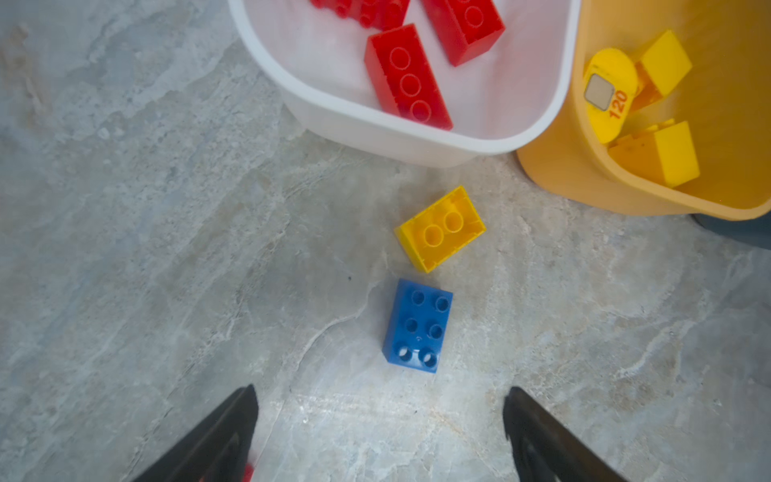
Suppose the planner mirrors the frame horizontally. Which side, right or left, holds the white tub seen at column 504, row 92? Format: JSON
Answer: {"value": "left"}
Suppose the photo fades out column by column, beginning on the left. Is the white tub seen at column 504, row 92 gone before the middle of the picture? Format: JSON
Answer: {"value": "no"}
